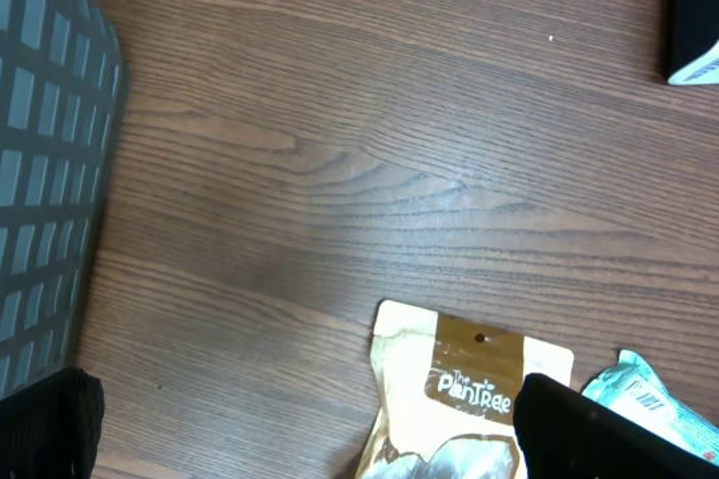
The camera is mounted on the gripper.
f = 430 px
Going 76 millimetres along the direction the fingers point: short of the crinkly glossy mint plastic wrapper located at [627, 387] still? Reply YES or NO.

YES.

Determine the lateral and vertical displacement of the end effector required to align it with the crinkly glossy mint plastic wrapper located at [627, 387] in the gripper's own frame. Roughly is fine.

Right by 24 centimetres / down by 17 centimetres.

